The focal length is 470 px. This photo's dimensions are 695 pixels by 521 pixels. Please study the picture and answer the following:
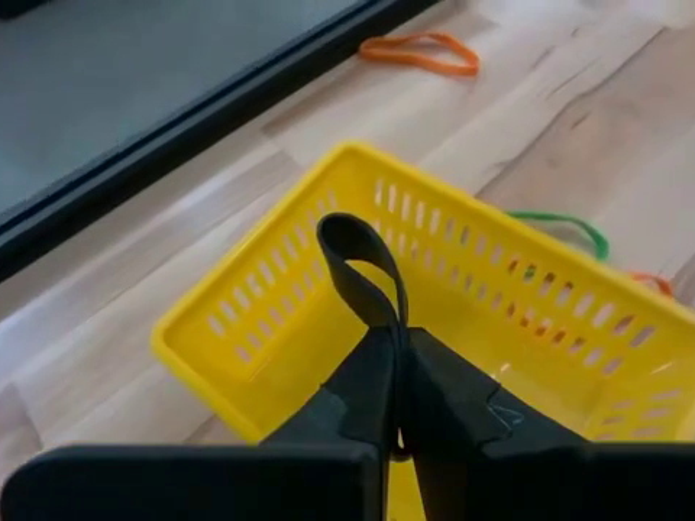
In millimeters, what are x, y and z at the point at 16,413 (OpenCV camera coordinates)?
(-148, 69, 210)

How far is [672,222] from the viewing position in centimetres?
22.5

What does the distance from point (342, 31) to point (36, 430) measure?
0.274 meters

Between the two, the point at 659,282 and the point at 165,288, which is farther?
the point at 165,288

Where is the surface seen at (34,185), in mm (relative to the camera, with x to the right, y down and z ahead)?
(-1020, -242, 1529)

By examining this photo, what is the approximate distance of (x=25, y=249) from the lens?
246 millimetres

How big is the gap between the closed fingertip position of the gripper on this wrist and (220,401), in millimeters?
66

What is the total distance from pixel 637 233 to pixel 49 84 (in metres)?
2.117

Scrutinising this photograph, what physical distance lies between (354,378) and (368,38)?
28.8cm

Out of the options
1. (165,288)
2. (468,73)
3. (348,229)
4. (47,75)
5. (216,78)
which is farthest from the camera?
(47,75)

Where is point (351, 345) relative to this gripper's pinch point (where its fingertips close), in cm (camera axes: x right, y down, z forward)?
(-1.0, 1.7, 9.9)

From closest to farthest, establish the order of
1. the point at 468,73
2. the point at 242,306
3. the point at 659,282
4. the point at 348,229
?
the point at 348,229 → the point at 242,306 → the point at 659,282 → the point at 468,73

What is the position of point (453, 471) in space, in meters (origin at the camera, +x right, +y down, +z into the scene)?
(0.015, 0.030, 0.066)

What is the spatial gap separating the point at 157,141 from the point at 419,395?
0.233 meters

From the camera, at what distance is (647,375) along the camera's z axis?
16.1cm

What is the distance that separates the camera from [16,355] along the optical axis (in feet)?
0.737

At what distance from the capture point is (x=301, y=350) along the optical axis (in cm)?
20.8

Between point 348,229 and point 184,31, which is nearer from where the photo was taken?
point 348,229

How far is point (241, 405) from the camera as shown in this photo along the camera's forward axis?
192 mm

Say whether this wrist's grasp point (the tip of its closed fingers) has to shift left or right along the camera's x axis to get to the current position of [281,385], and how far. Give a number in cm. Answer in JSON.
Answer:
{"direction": "left", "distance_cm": 4.0}

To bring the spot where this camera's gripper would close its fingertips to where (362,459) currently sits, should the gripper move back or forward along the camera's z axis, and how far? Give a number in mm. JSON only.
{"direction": "back", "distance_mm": 75}

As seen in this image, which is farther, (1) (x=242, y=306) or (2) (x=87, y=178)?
(2) (x=87, y=178)

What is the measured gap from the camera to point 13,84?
1809 mm

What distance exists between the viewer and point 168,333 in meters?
0.160

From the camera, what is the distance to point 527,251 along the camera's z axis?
0.544 ft

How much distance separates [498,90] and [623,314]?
0.176m

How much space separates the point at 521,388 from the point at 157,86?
6.032 feet
